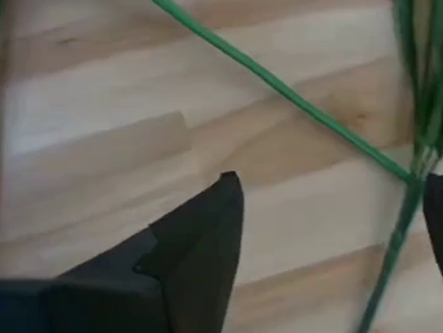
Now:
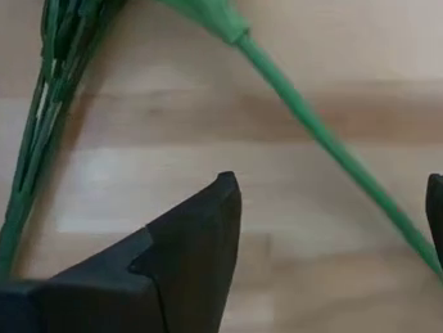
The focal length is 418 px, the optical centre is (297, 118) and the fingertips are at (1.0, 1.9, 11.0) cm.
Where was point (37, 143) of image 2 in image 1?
out of view
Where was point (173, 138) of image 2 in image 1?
[86, 58]
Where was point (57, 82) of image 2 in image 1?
out of view
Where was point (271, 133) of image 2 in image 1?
[161, 37]
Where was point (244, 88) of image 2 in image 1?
[132, 8]
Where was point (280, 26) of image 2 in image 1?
out of view
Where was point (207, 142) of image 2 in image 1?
[113, 55]
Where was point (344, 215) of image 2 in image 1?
[232, 84]
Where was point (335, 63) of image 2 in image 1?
out of view
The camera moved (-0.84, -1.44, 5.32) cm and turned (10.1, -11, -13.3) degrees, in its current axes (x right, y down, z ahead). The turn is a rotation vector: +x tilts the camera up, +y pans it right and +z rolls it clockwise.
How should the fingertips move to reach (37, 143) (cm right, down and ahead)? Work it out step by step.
In image 1: out of view, so can't triangulate
Depth ≈ 12.9 cm
Right of the camera = (x - centre x) × depth / focal length = (37 - 297) × 12.9 / 418 = -8.0 cm
Down from the camera = (y - centre y) × depth / focal length = (143 - 118) × 12.9 / 418 = 0.8 cm
Offset = (right, down, depth) - fingertips = (-8.0, 0.8, 12.9) - (1.0, 1.9, 11.0) = (-9.0, -1.1, 1.9) cm
Would the fingertips close on that exact spot? no
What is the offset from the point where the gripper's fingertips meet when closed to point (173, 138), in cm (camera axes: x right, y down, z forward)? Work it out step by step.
In image 1: (86, 58)
Lens distortion: small
Without the rotation = (86, 58) rotated by (-10.1, 11, 13.3) degrees = (190, 99)
Shift in y = 99 - 138 = -39 px
Pixels from centre = 99 - 118 = -19 px
Depth = (focal length × move down - pixels from centre × move ahead) / shift = (418 × (-1.44) - (-19) × 5.32) / (-39) = (-601.92 - (-101.08)) / (-39) = -500.84 / (-39) = 12.8 cm
Right of the camera = (x - centre x) × depth / focal length = (173 - 297) × 12.8 / 418 = -3.8 cm
Down from the camera = (y - centre y) × depth / focal length = (138 - 118) × 12.8 / 418 = 0.6 cm
Offset = (right, down, depth) - fingertips = (-3.8, 0.6, 12.8) - (1.0, 1.9, 11.0) = (-4.8, -1.3, 1.8) cm
Would the fingertips close on that exact spot? no
